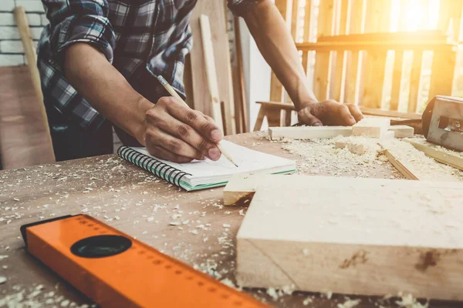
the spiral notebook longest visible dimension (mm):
208
